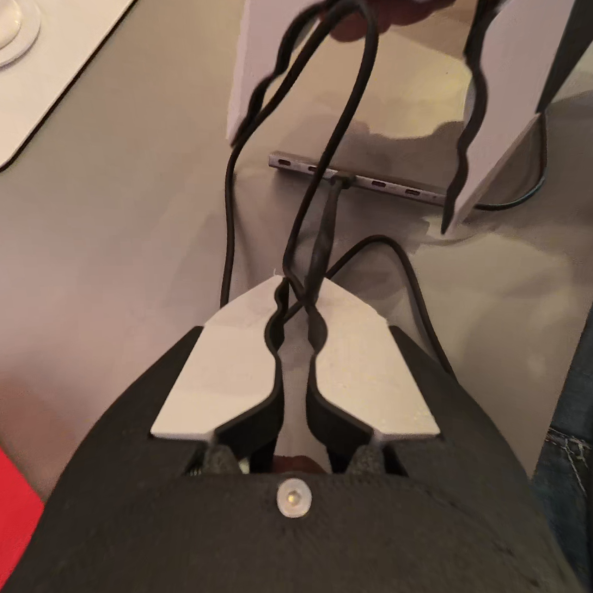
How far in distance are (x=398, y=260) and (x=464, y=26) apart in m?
0.212

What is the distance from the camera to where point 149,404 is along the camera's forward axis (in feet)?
0.225

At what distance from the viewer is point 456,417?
0.066m

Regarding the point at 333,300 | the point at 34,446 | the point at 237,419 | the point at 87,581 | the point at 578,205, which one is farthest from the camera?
the point at 578,205

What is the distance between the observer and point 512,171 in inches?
8.20

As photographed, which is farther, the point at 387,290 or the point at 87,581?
the point at 387,290

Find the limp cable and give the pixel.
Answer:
(324, 240)

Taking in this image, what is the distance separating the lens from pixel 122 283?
19.0cm

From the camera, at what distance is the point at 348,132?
0.216 m

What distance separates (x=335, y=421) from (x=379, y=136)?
217 millimetres

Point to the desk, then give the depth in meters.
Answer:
(104, 218), 0.200 meters

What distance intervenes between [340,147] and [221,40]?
136 millimetres

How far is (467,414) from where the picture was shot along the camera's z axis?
0.066 m

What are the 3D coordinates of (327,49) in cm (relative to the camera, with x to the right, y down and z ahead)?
(2.5, -19.8, 23.2)

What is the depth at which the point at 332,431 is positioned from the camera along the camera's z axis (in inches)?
2.71

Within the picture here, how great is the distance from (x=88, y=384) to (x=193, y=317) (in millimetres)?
75

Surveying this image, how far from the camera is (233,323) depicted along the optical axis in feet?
0.310

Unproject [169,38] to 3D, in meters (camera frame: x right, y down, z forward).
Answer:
(-0.103, -0.208, 0.234)

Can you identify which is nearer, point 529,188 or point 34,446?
point 34,446
